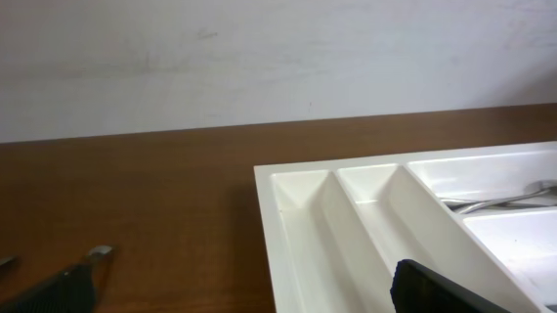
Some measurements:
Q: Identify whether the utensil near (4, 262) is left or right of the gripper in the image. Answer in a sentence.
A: With the gripper as reference, the utensil near (4, 262) sits to the left.
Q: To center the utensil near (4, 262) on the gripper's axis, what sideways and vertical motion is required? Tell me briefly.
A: Shift 25.6 cm left and 16.7 cm down.
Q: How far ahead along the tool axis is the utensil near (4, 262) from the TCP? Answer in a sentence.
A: The along-axis distance from the fingertips to the utensil near (4, 262) works out to 18.3 cm.
